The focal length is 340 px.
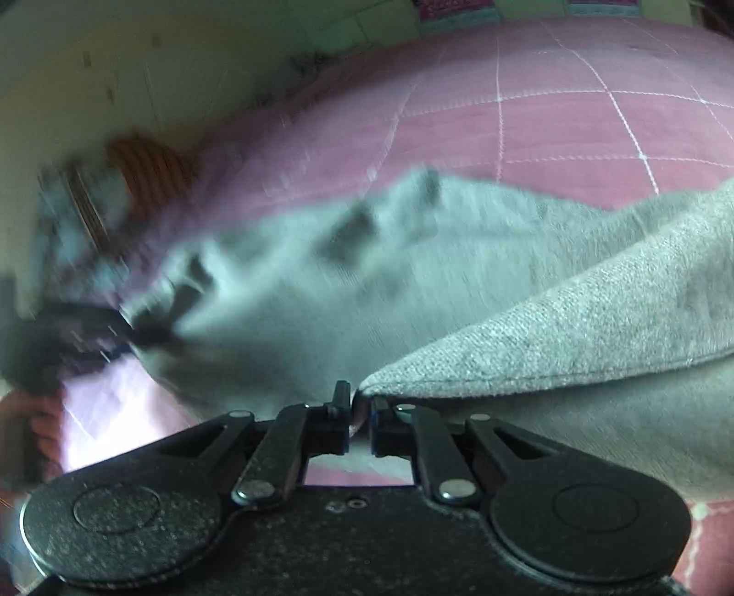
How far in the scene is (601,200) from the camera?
26.7cm

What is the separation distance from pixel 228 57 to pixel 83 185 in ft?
2.932

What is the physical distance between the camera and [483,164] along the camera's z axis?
0.379 metres

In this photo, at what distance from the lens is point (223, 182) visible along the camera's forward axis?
72.9 centimetres

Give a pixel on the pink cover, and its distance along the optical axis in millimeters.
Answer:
(550,114), 384 millimeters

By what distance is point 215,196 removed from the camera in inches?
27.20

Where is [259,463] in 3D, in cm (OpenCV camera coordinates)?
(-2.1, 3.2, 6.6)

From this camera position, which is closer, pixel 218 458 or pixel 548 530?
pixel 548 530

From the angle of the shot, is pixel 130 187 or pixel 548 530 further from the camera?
pixel 130 187

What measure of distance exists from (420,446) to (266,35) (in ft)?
5.936

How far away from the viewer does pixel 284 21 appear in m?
1.274

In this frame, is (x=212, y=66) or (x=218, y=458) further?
(x=212, y=66)

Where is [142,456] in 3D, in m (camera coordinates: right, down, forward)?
(-0.047, 0.032, 0.061)

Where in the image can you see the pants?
(550, 330)

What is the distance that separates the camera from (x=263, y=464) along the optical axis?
0.217ft

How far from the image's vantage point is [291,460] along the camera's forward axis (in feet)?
0.223

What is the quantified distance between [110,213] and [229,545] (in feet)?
2.658

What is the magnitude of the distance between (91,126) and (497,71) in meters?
1.098

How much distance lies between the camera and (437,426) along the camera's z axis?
0.087 metres
